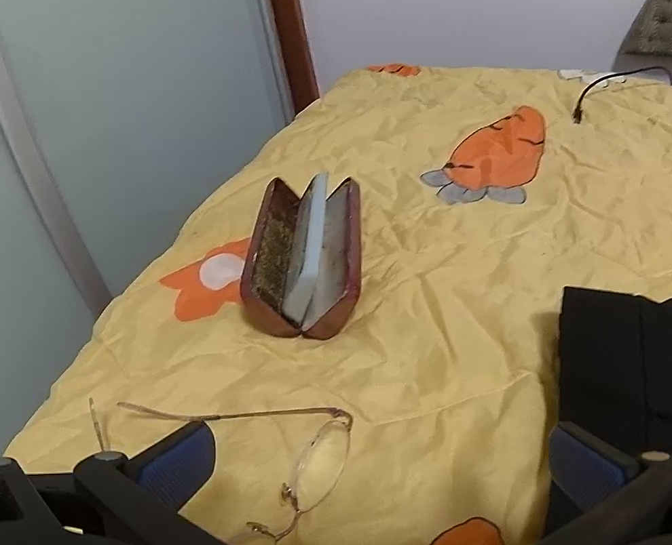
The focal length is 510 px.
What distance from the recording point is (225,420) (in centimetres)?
27.0

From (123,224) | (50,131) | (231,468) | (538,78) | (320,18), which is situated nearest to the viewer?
(231,468)

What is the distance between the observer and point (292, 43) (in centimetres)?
113.2

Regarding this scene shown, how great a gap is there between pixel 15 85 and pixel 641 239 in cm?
68.2

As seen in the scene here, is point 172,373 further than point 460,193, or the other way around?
point 460,193

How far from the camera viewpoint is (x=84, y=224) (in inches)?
25.25

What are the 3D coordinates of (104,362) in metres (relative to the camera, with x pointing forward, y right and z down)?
(0.321, -0.162, 0.060)

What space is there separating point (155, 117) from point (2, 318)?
1.364ft

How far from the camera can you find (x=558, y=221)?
0.370 m

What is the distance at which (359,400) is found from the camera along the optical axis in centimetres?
26.9

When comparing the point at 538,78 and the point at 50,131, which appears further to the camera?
the point at 538,78

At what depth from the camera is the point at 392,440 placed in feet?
0.801

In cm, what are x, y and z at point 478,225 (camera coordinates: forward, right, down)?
(38.0, 11.0, -3.7)

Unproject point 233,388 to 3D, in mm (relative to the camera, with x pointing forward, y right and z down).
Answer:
(290, -61, 68)

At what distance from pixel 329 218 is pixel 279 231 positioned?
0.046 meters

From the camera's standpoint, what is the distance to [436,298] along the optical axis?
0.321 meters

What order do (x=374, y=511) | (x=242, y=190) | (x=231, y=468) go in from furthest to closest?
(x=242, y=190) > (x=231, y=468) > (x=374, y=511)

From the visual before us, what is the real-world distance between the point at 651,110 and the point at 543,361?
0.462m

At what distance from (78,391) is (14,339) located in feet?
1.035

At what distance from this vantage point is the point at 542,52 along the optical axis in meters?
0.981

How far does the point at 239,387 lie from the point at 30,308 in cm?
42.0

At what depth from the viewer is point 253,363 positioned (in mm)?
303
